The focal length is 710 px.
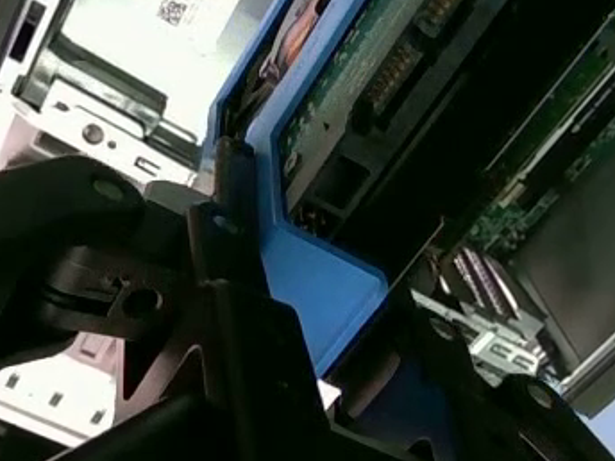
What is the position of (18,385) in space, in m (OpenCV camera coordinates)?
(-0.247, 0.133, 0.581)

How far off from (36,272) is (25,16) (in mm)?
212

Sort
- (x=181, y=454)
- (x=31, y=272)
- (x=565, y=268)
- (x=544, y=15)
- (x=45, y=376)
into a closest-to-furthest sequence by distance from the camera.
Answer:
(x=181, y=454), (x=31, y=272), (x=544, y=15), (x=565, y=268), (x=45, y=376)

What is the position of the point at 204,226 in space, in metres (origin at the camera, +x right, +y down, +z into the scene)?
(-0.017, -0.001, 0.115)

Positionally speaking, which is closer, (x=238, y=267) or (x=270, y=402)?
(x=270, y=402)

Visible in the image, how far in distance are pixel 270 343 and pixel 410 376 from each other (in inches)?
1.45

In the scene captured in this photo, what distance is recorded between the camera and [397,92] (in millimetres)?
130

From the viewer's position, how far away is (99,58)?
0.30m

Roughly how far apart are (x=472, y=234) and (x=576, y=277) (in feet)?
0.28

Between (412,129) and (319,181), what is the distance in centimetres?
1.9

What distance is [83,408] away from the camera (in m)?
0.60

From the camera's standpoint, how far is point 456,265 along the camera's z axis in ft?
1.50

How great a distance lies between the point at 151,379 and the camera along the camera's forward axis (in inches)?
4.00

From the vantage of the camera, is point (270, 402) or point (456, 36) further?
point (456, 36)

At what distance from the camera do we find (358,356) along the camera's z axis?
0.14m

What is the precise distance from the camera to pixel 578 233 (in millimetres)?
471

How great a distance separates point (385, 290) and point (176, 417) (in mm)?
62

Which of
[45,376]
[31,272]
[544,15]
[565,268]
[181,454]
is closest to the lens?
[181,454]

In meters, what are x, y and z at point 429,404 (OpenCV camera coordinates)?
(0.018, 0.027, 0.108)

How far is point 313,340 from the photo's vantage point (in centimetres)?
13.5

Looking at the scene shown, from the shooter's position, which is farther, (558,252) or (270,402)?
(558,252)

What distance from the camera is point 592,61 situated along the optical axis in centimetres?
40.3

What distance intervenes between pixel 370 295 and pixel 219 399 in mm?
56
